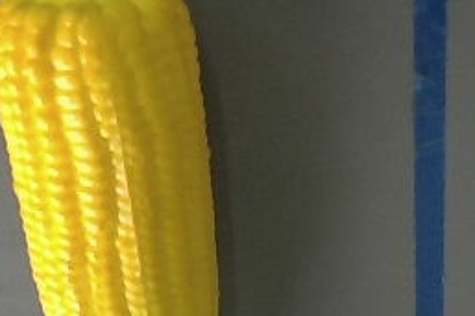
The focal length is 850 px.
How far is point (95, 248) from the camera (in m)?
0.211
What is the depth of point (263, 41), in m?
0.243
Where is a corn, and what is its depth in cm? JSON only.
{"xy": [95, 67], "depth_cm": 19.3}
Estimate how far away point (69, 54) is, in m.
0.193
